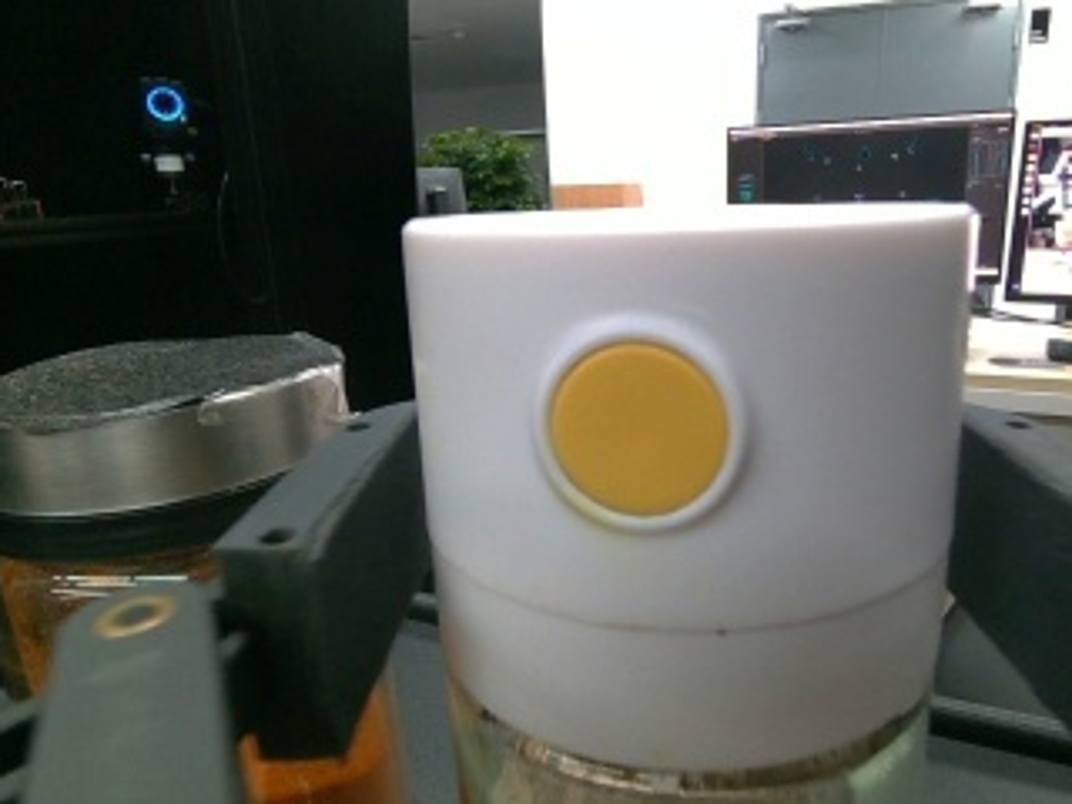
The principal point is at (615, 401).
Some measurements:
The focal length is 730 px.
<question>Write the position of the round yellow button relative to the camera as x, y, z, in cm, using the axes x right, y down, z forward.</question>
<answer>0.2, 0.2, 6.1</answer>
